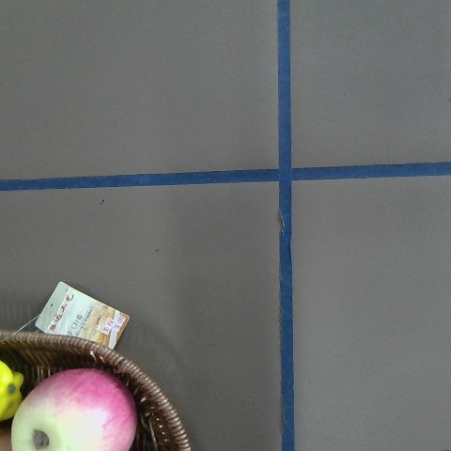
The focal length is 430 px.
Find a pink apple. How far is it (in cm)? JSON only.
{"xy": [81, 409], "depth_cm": 29.7}
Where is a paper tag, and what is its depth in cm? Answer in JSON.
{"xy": [72, 314], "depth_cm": 36.5}
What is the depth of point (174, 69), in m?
0.37
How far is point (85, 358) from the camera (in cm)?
34.7
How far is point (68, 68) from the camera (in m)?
0.39
